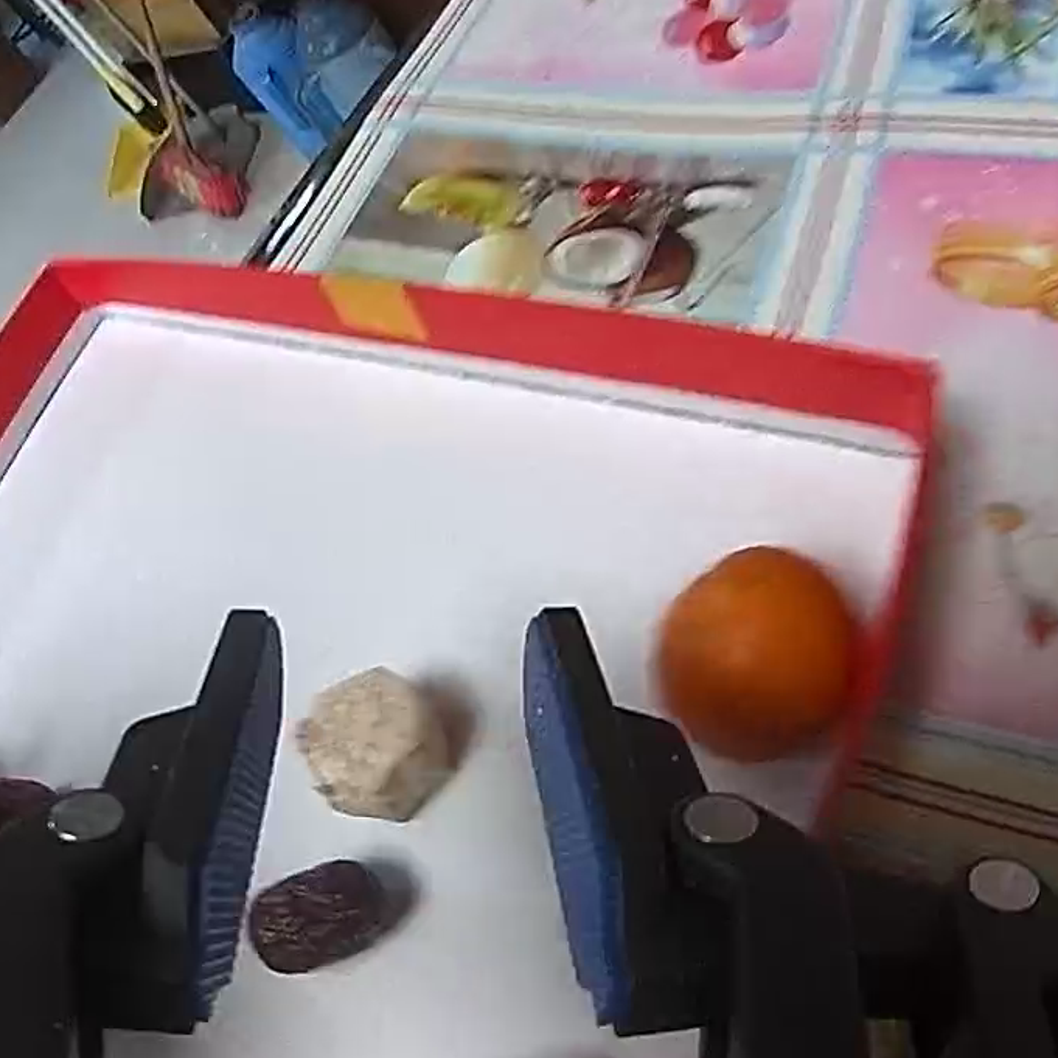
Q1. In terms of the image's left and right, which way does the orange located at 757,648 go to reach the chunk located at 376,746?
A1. left

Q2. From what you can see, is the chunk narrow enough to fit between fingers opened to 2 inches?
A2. Yes.

